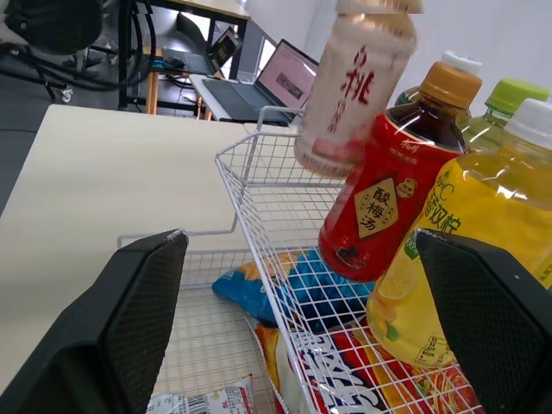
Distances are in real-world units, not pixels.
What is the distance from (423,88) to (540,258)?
0.348 ft

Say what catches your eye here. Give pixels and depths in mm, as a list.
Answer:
- laptop (288,82): 1242 mm

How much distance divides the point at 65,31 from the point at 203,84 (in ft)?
3.68

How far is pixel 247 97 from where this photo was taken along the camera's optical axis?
1277 millimetres

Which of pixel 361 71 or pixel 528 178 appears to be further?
pixel 361 71

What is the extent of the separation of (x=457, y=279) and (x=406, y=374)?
0.21 metres

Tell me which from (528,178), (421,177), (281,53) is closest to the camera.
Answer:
(528,178)

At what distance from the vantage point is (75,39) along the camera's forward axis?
231mm

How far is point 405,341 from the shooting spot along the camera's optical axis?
19.2cm

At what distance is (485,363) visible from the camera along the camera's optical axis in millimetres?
72

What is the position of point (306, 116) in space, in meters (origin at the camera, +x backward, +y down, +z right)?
(-0.244, -0.066, 0.021)

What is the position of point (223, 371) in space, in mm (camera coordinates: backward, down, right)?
(-313, 152, -50)

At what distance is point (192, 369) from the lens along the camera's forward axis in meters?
0.31

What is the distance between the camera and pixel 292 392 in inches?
10.33

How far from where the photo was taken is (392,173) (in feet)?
0.65

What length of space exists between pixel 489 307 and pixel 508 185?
3.87 inches

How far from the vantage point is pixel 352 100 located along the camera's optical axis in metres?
0.22

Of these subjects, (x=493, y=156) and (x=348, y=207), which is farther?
(x=348, y=207)
